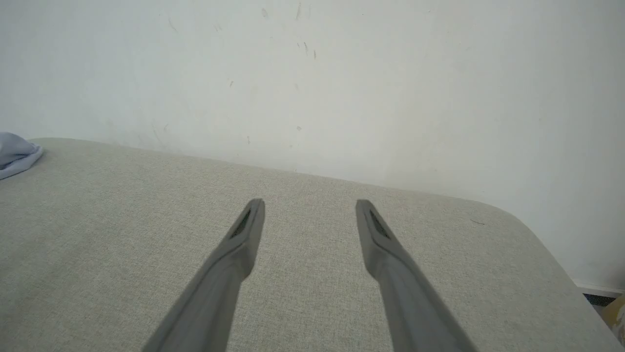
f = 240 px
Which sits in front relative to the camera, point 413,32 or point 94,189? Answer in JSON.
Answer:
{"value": "point 94,189"}
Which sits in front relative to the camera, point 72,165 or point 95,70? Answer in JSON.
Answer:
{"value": "point 72,165"}
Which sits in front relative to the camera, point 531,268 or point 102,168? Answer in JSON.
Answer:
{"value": "point 531,268"}
